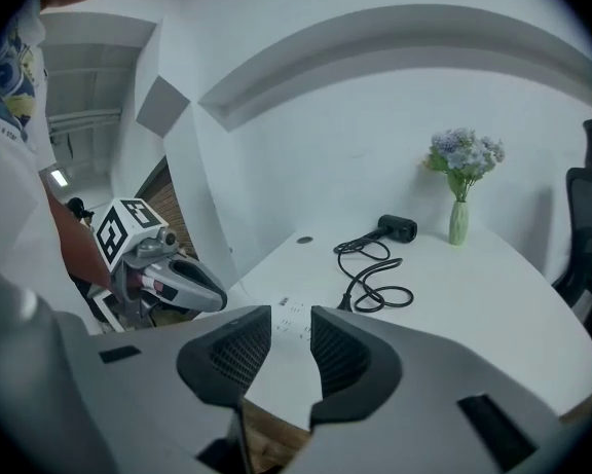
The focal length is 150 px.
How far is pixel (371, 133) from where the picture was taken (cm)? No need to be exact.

46 cm

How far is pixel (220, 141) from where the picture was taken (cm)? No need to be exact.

67 cm

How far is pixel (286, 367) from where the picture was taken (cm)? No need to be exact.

20 cm

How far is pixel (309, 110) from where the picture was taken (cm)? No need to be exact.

52 cm

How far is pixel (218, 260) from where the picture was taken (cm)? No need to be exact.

85 cm

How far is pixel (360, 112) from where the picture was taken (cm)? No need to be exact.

45 cm

